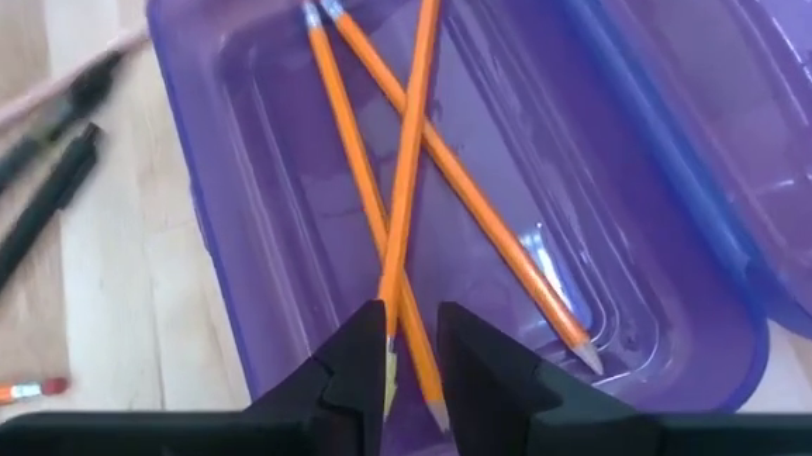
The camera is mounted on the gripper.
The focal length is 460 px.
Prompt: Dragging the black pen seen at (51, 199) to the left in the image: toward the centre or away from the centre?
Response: away from the centre

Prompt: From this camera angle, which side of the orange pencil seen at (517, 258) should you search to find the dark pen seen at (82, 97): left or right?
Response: left

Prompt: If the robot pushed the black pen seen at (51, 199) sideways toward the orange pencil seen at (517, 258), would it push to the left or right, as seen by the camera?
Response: right

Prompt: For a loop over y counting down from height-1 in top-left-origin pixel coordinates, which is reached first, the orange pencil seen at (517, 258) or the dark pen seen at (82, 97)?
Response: the orange pencil

